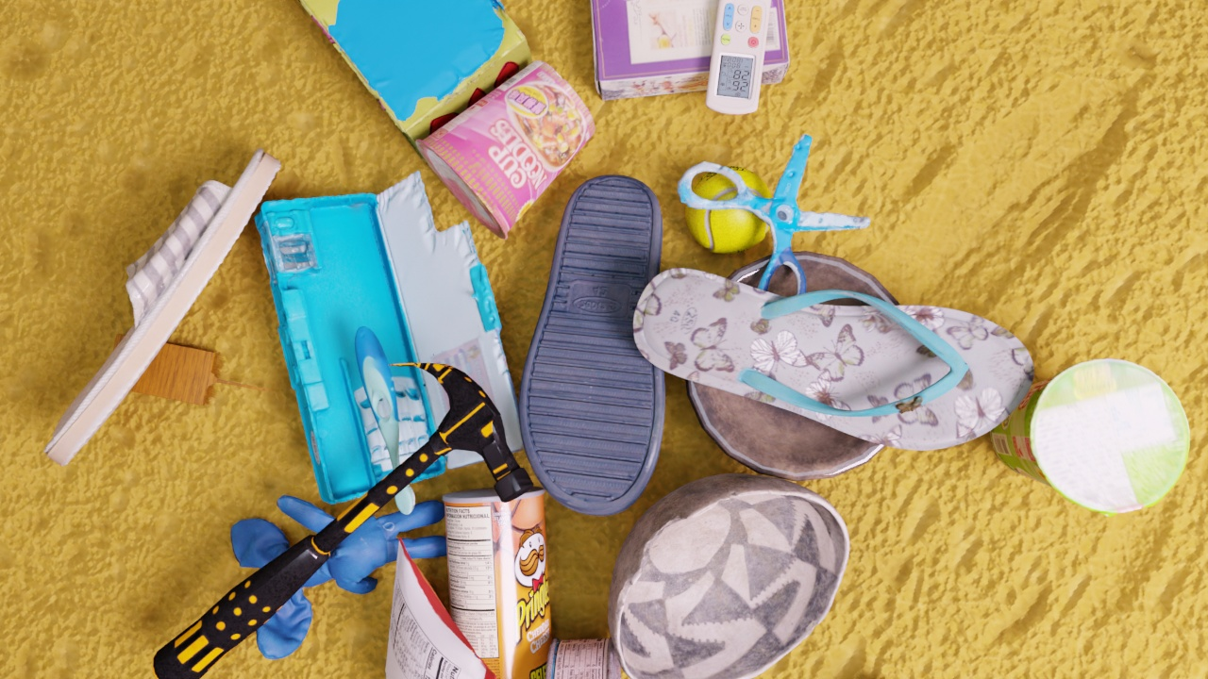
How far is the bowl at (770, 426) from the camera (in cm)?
63.4
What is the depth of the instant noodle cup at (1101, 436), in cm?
60.0
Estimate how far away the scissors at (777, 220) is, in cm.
60.1
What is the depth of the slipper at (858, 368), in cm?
56.7
